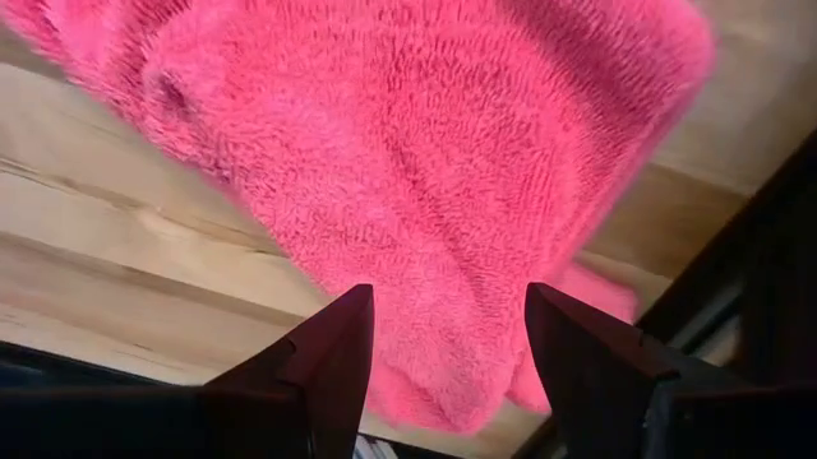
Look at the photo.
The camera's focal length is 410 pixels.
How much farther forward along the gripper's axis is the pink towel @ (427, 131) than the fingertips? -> 1.4 in
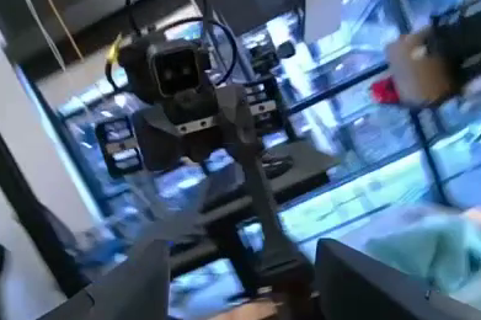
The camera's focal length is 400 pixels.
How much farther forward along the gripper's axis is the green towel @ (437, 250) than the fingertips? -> 12.3 in
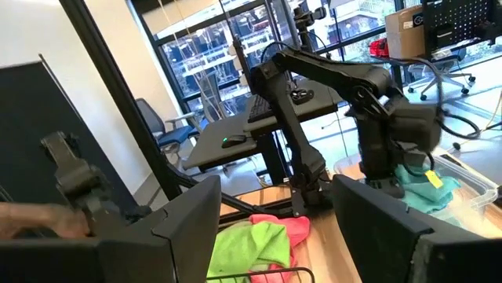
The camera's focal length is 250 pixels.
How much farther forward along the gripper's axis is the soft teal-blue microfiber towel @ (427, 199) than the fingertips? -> 10.8 in
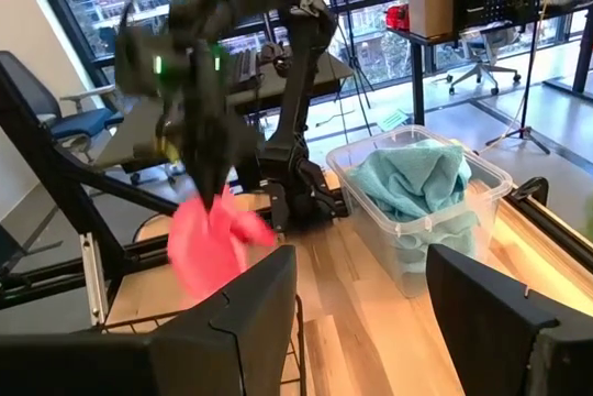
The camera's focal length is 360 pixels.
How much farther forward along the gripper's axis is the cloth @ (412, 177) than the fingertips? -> 14.4 in
